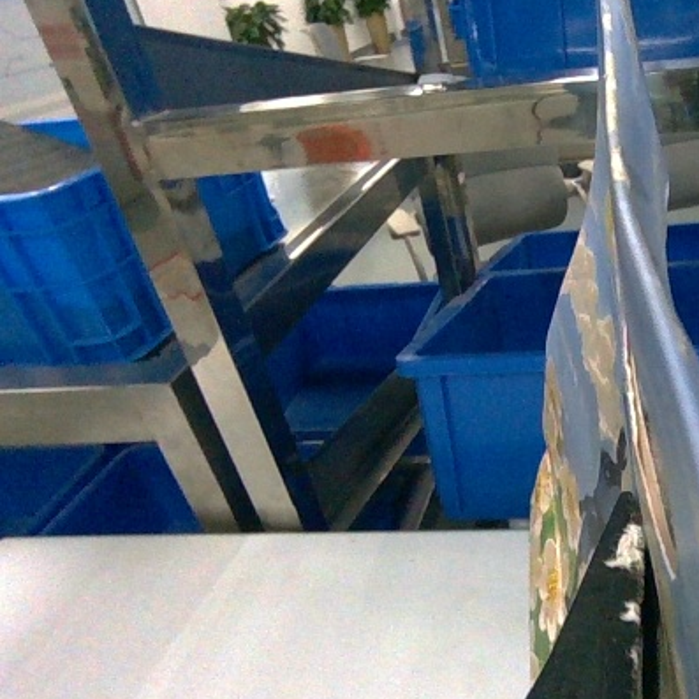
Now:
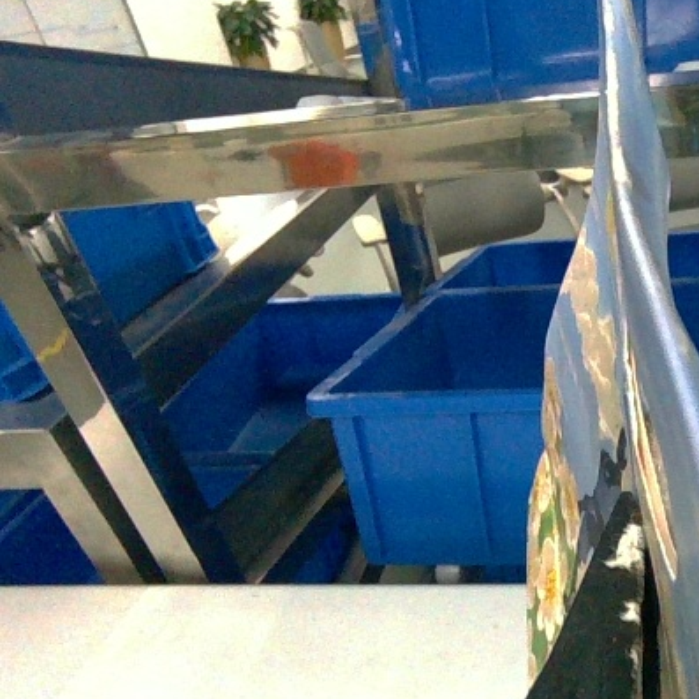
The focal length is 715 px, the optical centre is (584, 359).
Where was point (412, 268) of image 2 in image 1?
[452, 257]
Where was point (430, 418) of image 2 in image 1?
[512, 377]
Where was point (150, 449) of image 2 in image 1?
[259, 403]
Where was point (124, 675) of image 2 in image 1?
[239, 608]
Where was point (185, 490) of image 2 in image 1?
[285, 443]
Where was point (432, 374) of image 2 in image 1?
[488, 348]
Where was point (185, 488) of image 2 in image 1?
[285, 442]
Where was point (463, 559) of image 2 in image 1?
hidden
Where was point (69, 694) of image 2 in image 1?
[192, 624]
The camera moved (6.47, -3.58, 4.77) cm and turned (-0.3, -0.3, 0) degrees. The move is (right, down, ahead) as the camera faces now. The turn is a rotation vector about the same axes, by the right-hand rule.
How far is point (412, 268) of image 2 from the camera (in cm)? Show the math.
Same point in image 1: (452, 257)
Lens distortion: small
With the camera's turn undone = (452, 257) rotated by (0.3, 0.3, 0) degrees = (456, 253)
Shift in x = 456 - 412 = 44 px
Pixels from centre = 456 - 584 = -128 px
Depth = (focal length × move right - pixels from centre × move ahead) / shift = (715 × 6.47 - (-128) × 4.77) / 44 = (4626.05 - (-610.56)) / 44 = 5236.61 / 44 = 119.0 cm
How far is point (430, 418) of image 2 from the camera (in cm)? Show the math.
Same point in image 1: (512, 377)
Lens distortion: small
With the camera's turn undone = (512, 377) rotated by (0.3, 0.3, 0) degrees = (516, 373)
Shift in x = 516 - 430 = 86 px
Pixels from centre = 516 - 584 = -68 px
Depth = (focal length × move right - pixels from centre × move ahead) / shift = (715 × 6.47 - (-68) × 4.77) / 86 = (4626.05 - (-324.36)) / 86 = 4950.41 / 86 = 57.6 cm
